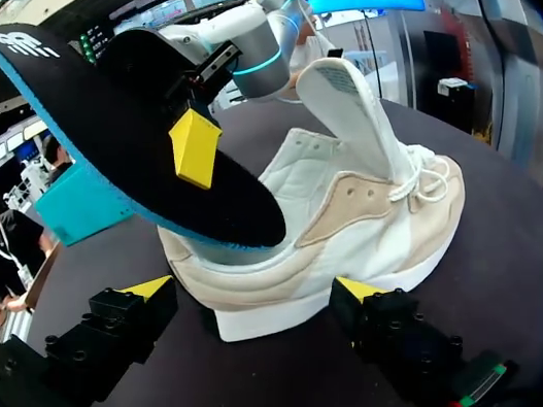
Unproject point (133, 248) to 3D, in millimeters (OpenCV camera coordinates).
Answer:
(-216, 74, 289)

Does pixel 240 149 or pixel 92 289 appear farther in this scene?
pixel 240 149

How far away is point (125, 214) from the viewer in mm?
360

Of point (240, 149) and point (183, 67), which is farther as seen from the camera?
point (240, 149)

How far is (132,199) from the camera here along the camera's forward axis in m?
0.069

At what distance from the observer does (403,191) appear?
11.5 cm

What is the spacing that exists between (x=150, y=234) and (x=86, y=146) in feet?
0.943

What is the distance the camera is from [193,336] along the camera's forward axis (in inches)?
6.57

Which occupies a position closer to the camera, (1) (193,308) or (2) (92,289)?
(1) (193,308)

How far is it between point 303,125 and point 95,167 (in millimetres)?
481

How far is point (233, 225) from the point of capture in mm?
107

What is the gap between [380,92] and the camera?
5.152 ft

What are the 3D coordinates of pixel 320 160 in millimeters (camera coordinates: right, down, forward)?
(38, -33, 162)

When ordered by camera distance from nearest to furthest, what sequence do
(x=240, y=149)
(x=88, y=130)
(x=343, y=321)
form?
1. (x=88, y=130)
2. (x=343, y=321)
3. (x=240, y=149)

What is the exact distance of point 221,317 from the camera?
144 millimetres

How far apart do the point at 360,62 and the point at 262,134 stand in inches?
105.12

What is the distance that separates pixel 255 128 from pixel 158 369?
0.554 metres

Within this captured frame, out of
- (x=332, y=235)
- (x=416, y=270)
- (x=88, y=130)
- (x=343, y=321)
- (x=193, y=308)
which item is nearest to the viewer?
(x=88, y=130)

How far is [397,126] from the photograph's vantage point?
37.6 centimetres

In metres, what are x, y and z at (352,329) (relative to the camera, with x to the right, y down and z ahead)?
(0.036, 0.054, 0.078)

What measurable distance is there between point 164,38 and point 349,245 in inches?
8.09

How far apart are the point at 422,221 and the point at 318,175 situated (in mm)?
93

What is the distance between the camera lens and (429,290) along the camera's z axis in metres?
0.143
